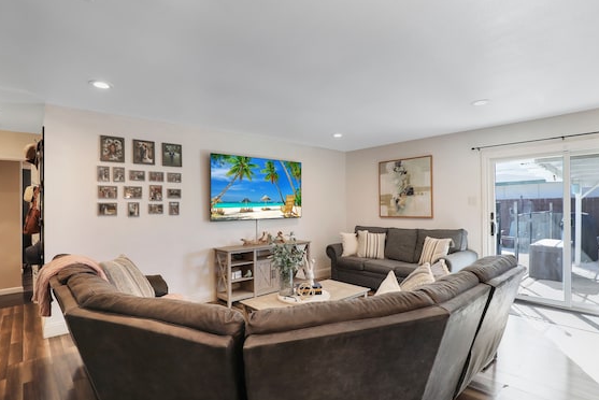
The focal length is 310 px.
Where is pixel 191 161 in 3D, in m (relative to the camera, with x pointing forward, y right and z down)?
(4.18, -1.42, -0.50)

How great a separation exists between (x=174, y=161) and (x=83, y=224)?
1.23 metres

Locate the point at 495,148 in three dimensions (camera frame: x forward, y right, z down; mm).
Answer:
(4258, 2671, -692)

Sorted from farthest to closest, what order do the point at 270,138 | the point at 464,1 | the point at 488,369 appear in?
the point at 270,138 > the point at 488,369 > the point at 464,1

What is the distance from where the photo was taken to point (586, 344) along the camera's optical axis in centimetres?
279

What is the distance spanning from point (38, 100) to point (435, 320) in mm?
3884

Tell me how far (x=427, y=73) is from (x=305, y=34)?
3.73ft

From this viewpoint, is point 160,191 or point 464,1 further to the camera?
point 160,191

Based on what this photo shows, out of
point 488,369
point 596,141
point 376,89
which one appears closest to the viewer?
point 488,369

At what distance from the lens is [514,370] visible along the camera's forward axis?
2.38m

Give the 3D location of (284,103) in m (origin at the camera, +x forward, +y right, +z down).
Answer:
(3.28, -0.16, -1.00)

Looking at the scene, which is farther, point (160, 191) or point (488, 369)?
point (160, 191)

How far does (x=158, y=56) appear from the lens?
2.25 metres

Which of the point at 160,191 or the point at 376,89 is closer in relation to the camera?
the point at 376,89

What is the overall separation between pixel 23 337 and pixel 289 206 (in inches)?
138

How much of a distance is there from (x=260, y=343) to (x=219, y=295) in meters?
3.38

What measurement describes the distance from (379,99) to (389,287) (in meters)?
1.94

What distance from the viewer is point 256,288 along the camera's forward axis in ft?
14.0

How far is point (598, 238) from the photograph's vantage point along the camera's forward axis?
11.8 feet

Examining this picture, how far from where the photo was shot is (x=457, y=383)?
1.90m

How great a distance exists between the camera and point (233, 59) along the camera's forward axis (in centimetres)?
230

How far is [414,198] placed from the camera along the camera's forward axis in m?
5.10

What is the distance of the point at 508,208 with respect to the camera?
428 cm
